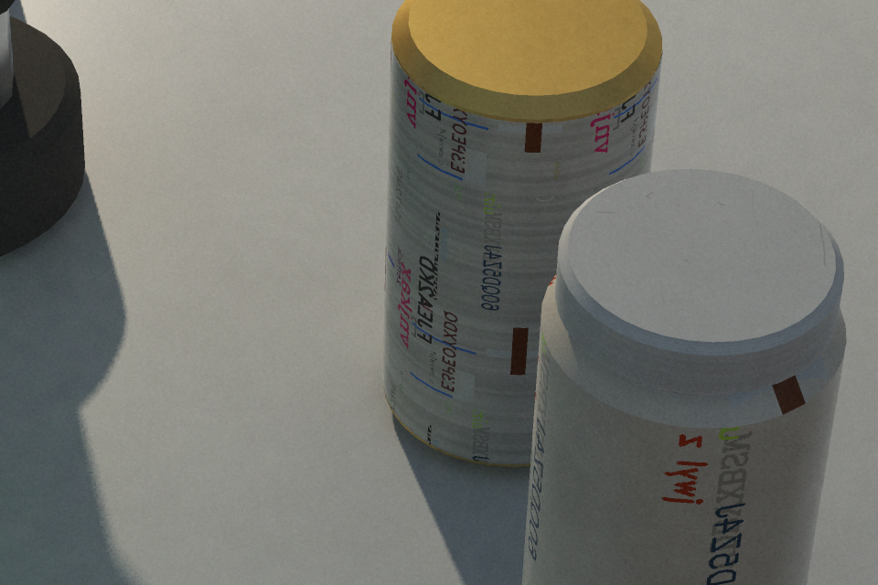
- The jar at [684, 387] from the can at [497, 196], distance? Reply in plain English.
- approx 11.4 cm
- Pixel [664, 308] from pixel [724, 316], distance? Reply in plain English.
- approx 1.3 cm
- Pixel [320, 334] from pixel [700, 212], distance? Reply in plain English.
- approx 19.8 cm
- Pixel [463, 580] from pixel [31, 182], distance? Reply in plain English.
- approx 17.5 cm
- Need depth of pixel [463, 580] from the camera. Reply in plain English.
- Roughly 74.5 cm.
